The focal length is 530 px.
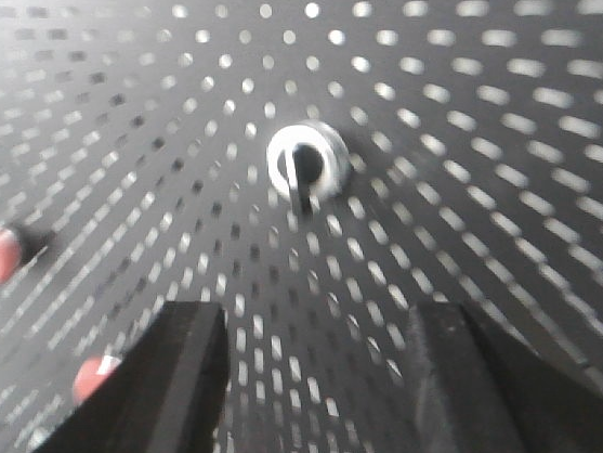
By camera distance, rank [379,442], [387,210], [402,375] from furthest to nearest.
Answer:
1. [379,442]
2. [402,375]
3. [387,210]

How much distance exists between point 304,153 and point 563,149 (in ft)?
0.377

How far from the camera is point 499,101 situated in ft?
0.758

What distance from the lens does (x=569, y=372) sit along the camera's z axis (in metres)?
0.269

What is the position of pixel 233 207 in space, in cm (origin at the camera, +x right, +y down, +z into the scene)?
(-3.9, -1.1, 30.4)

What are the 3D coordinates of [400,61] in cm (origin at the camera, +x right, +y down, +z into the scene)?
(4.5, -7.6, 24.1)

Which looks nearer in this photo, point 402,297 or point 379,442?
point 402,297

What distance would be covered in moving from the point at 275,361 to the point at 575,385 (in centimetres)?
27.8

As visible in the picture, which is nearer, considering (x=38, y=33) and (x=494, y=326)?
(x=494, y=326)

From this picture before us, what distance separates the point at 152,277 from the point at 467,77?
226 mm

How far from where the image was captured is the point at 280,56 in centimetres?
26.0

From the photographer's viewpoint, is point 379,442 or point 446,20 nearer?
point 446,20

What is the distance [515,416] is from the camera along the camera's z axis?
7.6cm

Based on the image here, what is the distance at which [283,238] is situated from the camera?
304mm

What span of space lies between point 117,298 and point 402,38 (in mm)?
247

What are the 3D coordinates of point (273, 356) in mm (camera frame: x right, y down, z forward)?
(-18, 81, 343)

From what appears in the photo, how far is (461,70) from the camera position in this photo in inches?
9.14

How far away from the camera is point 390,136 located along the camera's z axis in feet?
0.842

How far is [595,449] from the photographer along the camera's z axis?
0.206 ft

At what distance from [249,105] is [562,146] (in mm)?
150

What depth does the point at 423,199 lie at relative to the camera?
0.264 meters

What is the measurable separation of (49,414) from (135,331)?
11.6cm

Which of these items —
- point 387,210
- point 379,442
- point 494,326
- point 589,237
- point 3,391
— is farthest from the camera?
point 3,391
